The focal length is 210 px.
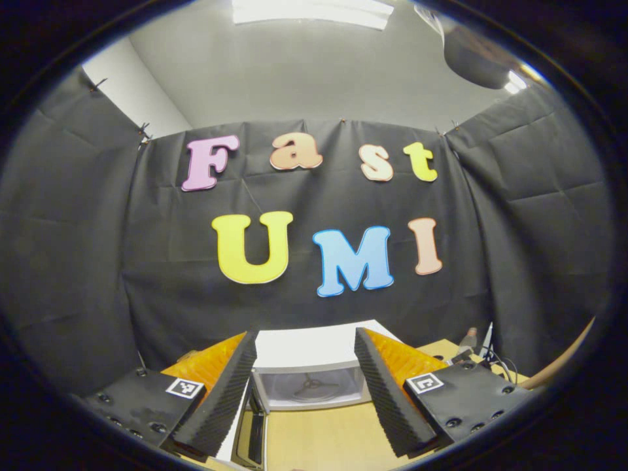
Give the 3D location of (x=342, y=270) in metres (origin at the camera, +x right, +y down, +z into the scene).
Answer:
(0.121, 0.167, 0.863)

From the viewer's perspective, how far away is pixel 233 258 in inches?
31.43

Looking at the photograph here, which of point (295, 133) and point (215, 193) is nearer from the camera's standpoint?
point (215, 193)

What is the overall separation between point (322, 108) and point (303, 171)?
6.118 feet

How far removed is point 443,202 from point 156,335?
5.531 ft

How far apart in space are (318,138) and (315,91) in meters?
1.515

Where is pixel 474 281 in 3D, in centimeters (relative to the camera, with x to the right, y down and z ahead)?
(87.8, 27.6, 86.1)

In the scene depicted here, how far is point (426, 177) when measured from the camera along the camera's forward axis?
1.073 metres

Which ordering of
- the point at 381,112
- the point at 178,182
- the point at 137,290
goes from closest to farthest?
1. the point at 137,290
2. the point at 178,182
3. the point at 381,112

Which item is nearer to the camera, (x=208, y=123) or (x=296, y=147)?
(x=296, y=147)

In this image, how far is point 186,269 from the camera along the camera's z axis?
74.9 centimetres

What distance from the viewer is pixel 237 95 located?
5.885 ft

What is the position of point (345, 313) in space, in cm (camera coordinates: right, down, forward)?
(13.6, 37.6, 82.6)

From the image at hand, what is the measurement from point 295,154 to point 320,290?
29.87 inches

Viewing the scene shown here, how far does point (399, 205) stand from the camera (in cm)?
99.7

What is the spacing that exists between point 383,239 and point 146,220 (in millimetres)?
1122

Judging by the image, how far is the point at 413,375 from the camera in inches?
2.83

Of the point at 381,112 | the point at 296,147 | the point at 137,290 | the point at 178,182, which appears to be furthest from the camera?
the point at 381,112

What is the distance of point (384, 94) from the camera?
184.8 centimetres

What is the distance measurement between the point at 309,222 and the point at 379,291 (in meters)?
0.466

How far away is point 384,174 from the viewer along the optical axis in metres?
1.035

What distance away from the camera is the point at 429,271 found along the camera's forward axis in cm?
91.3

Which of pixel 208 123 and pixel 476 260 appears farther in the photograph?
pixel 208 123
